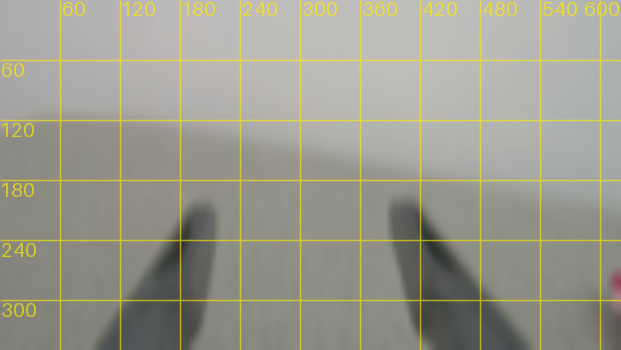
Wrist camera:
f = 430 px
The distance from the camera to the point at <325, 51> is 61.3 cm.
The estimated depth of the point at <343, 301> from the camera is 28.6 cm.
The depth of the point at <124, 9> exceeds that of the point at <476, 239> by 20.2 cm.
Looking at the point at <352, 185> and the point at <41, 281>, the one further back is the point at <352, 185>.
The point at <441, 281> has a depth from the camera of 7.8 cm.
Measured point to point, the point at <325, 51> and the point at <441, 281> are 56.9 cm apart.
